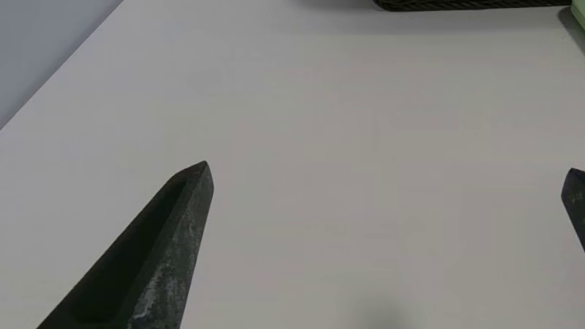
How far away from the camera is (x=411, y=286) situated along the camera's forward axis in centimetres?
20.5

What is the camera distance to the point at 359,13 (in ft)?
1.44

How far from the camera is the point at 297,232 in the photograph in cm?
23.9

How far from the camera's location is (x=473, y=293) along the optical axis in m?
0.20

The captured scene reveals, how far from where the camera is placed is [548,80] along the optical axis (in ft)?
1.07

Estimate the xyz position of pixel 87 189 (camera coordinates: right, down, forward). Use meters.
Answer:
(-0.114, 0.015, 0.281)

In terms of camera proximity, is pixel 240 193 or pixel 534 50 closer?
pixel 240 193

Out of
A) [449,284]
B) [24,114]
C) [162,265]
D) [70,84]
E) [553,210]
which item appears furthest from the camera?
[70,84]

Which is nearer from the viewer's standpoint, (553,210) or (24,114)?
(553,210)

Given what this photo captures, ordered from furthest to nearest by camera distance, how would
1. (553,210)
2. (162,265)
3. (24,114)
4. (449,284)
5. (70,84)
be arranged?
(70,84)
(24,114)
(553,210)
(449,284)
(162,265)

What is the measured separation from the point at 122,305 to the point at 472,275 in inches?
6.71

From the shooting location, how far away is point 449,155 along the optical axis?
0.27 meters

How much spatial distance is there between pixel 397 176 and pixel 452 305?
0.289 feet

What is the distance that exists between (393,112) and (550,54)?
0.15 metres

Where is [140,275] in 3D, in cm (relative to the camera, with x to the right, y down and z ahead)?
(-2.6, 2.0, 8.4)

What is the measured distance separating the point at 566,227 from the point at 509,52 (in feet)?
0.63

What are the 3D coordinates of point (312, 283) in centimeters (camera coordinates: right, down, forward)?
(0.9, 5.4, 21.3)

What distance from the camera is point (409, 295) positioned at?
0.20 meters

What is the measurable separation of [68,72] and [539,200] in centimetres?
35.4

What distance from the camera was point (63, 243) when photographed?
0.819 feet

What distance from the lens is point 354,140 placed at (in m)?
0.29
